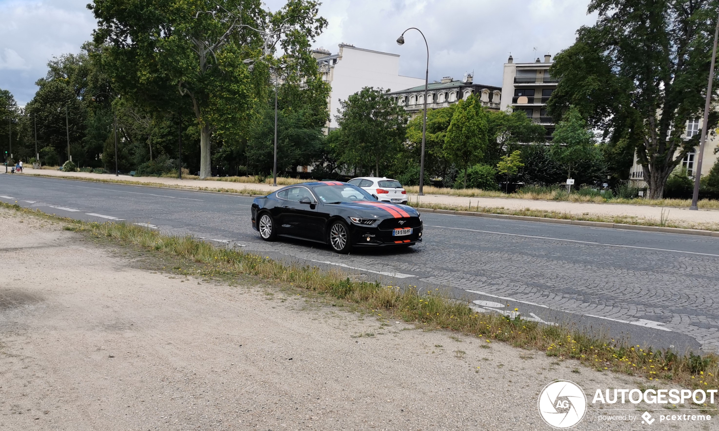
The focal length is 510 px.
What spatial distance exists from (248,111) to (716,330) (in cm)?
4125

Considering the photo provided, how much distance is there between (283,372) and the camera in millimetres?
3891

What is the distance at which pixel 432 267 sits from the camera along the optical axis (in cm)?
899

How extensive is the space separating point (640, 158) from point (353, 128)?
24.0 meters

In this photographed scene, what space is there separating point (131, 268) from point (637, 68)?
38701 mm

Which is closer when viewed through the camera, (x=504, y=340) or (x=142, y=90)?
(x=504, y=340)

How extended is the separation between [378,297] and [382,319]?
60cm

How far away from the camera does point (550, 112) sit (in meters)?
42.1

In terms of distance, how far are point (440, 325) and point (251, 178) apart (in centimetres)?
4019

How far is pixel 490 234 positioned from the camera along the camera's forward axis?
1379 cm

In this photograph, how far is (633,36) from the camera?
1428 inches

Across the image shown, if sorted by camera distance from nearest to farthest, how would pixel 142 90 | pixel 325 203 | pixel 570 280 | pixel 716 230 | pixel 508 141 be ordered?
1. pixel 570 280
2. pixel 325 203
3. pixel 716 230
4. pixel 142 90
5. pixel 508 141

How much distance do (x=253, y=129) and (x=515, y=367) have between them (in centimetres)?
5244

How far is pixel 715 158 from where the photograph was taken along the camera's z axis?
55.2m

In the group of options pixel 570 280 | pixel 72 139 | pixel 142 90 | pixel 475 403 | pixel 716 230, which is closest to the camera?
pixel 475 403

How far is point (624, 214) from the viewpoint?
19.4m

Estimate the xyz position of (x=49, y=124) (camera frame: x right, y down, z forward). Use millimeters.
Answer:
(-44587, -13158, 74062)

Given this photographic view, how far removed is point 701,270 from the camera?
30.2 ft

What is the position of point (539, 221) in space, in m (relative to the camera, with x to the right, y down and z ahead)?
(6.40, 0.20, 18.33)

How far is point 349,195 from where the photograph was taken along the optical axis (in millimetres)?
11234

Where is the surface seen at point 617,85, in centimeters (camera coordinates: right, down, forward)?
(1781, -895, 3553)

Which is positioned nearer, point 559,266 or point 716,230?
point 559,266

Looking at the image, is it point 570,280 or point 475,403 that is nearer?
point 475,403
